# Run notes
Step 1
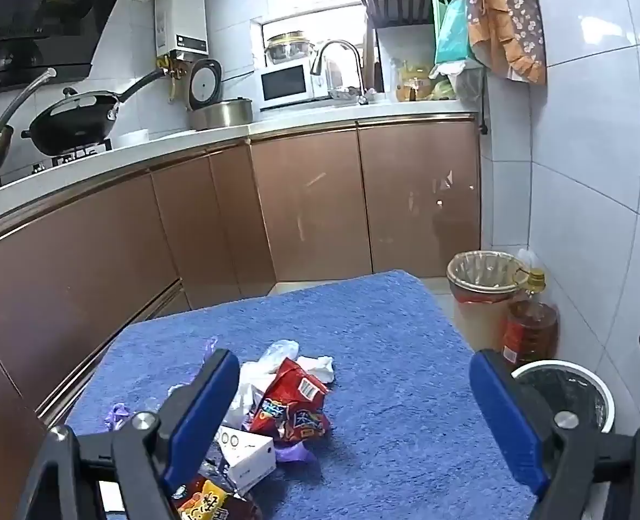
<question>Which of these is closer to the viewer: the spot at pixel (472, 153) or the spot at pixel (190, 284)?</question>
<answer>the spot at pixel (190, 284)</answer>
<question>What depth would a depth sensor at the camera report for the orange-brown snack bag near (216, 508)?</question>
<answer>18.5 centimetres</answer>
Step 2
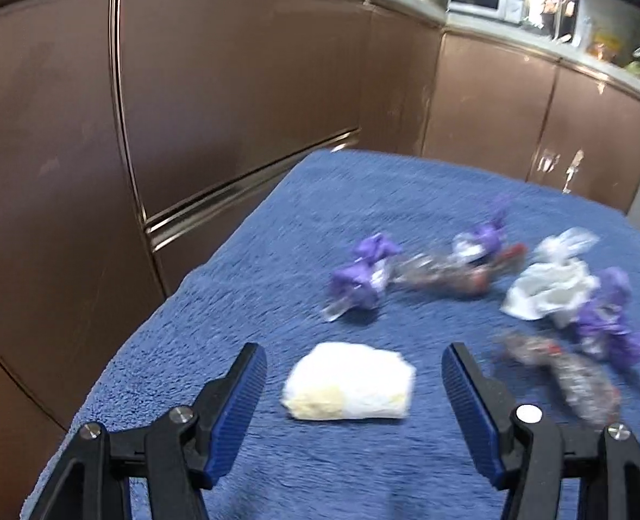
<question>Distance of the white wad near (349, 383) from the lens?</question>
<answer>18.0 centimetres</answer>
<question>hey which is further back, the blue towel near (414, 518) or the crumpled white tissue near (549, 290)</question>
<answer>the crumpled white tissue</answer>
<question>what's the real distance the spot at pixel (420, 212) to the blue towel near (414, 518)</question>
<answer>30.8 centimetres</answer>
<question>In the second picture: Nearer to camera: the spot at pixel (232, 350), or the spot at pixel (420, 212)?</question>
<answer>the spot at pixel (232, 350)</answer>
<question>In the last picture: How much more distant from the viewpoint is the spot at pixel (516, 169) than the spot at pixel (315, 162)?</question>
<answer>63.2 centimetres</answer>
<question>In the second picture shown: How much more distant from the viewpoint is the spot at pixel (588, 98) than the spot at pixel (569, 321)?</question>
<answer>57.0 centimetres</answer>
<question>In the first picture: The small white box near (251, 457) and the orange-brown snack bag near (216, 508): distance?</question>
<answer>5.8 centimetres</answer>
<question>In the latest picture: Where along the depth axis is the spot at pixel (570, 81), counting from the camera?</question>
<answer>79.4 centimetres</answer>
